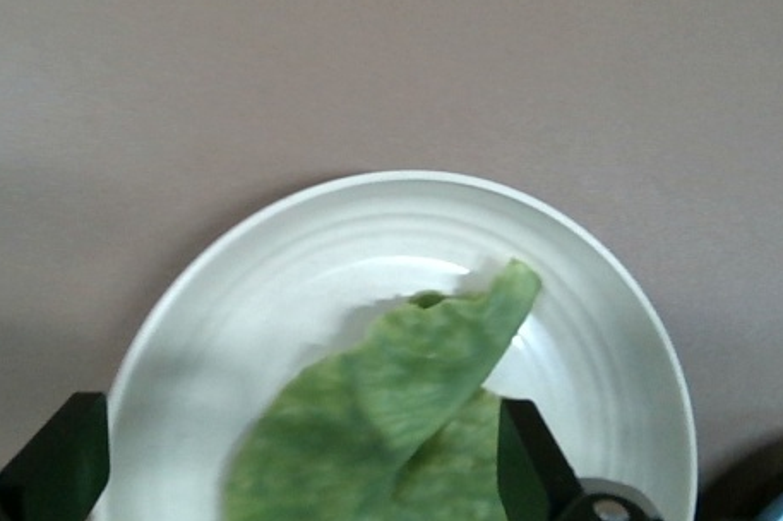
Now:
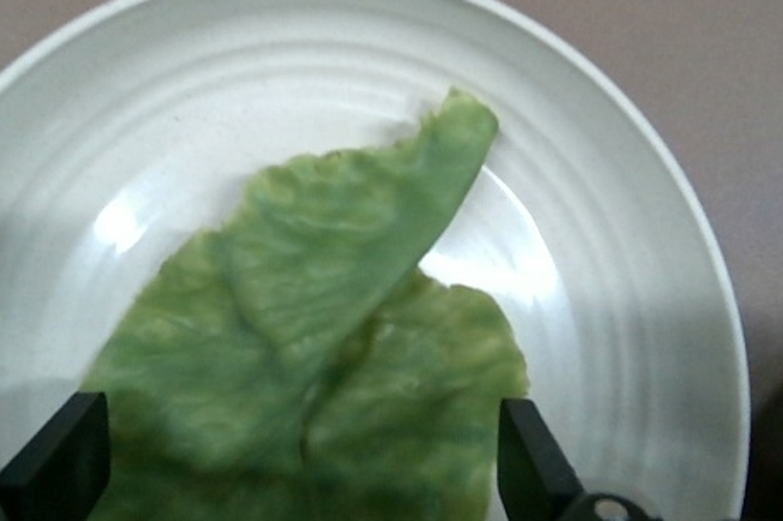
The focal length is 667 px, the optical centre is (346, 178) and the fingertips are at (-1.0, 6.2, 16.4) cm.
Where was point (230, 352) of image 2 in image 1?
[346, 434]
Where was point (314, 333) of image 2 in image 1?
[411, 432]
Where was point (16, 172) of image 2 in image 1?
[205, 300]
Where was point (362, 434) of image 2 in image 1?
[431, 496]
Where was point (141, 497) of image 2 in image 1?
out of view
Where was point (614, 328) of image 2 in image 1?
[608, 428]
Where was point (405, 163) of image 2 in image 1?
[476, 312]
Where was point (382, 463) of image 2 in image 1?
[442, 517]
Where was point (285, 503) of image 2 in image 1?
out of view
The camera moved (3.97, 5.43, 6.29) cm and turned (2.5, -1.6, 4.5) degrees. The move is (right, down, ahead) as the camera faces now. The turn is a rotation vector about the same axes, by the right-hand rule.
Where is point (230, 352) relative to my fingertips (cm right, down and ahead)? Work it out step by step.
Match in image 1: (346, 434)
Lens distortion: small
Without the rotation = (346, 434) rotated by (-2.5, 1.6, -4.5) degrees = (386, 467)
Parallax in x = 386 - 230 = 156 px
Pixels from centre = 386 - 346 = 40 px
Depth = (focal length * move right - pixels from centre * move ahead) / parallax = (667 * 3.97 - 40 * 6.29) / 156 = (2647.99 - 251.6) / 156 = 2396.39 / 156 = 15.4 cm
Right of the camera = (x - centre x) * depth / focal length = (230 - 346) * 15.4 / 667 = -2.7 cm
Down from the camera = (y - centre y) * depth / focal length = (352 - 178) * 15.4 / 667 = 4.0 cm
From the fingertips = (right, down, depth) - fingertips = (-2.7, 4.0, 15.4) - (-1.0, 6.2, 16.4) = (-1.7, -2.2, -1.0) cm
Between the fingers? no
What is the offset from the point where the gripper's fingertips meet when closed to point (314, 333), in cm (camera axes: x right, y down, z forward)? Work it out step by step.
Match in image 1: (411, 432)
Lens distortion: small
Without the rotation = (411, 432) rotated by (-2.5, 1.6, -4.5) degrees = (453, 460)
Parallax in x = 453 - 314 = 139 px
Pixels from centre = 453 - 346 = 107 px
Depth = (focal length * move right - pixels from centre * move ahead) / parallax = (667 * 3.97 - 107 * 6.29) / 139 = (2647.99 - 673.03) / 139 = 1974.96 / 139 = 14.2 cm
Right of the camera = (x - centre x) * depth / focal length = (314 - 346) * 14.2 / 667 = -0.7 cm
Down from the camera = (y - centre y) * depth / focal length = (333 - 178) * 14.2 / 667 = 3.3 cm
From the fingertips = (right, down, depth) - fingertips = (-0.7, 3.3, 14.2) - (-1.0, 6.2, 16.4) = (0.3, -2.9, -2.2) cm
Between the fingers? no
